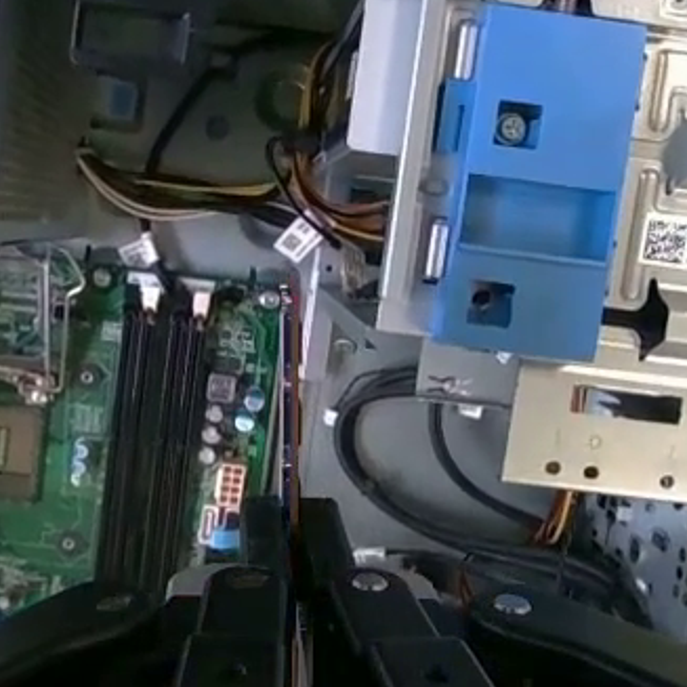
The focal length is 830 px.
Input: Tell me which way the blue drive bracket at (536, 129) should move sideways to be centred in the frame.
Output: left
Input: I'm curious, is the blue drive bracket wider than 10 centimeters? Write 1 for yes and 0 for no.
Output: 0
